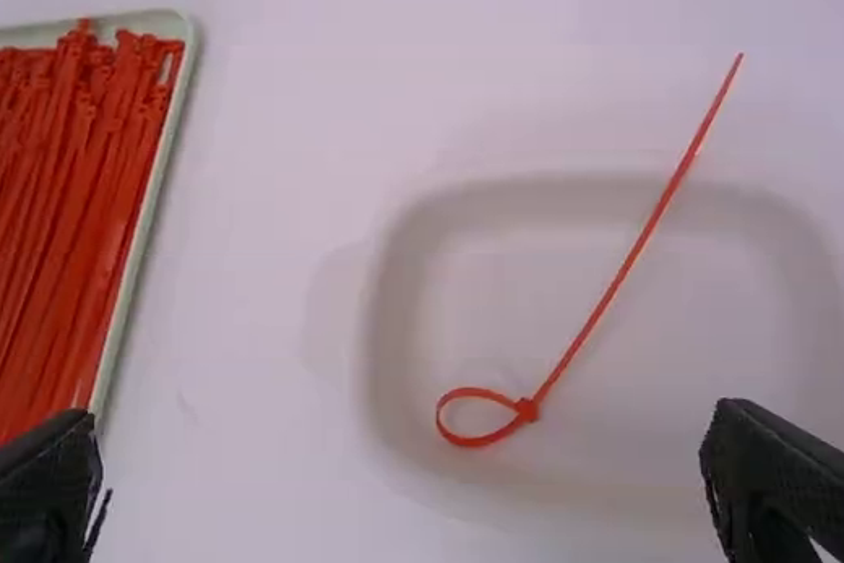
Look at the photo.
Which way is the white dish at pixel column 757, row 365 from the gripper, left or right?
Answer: right
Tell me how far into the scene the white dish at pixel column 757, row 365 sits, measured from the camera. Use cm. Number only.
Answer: 25
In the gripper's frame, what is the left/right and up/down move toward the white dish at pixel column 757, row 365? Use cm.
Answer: 14 right / 10 down
